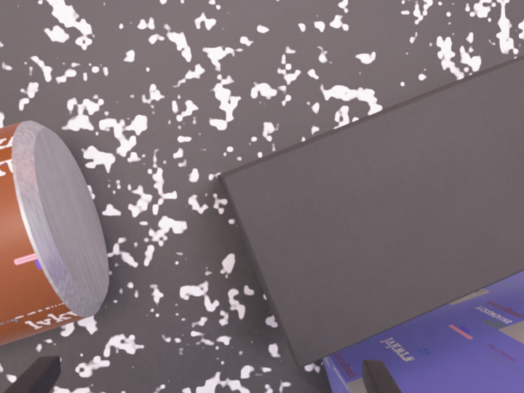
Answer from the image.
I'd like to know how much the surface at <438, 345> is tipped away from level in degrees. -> 90
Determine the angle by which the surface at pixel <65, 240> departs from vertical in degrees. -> 0
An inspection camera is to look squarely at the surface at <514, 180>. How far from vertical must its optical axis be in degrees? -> 0
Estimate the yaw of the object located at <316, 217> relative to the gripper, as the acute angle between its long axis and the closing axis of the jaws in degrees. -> 22
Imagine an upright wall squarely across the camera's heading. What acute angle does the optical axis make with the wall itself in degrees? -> 7
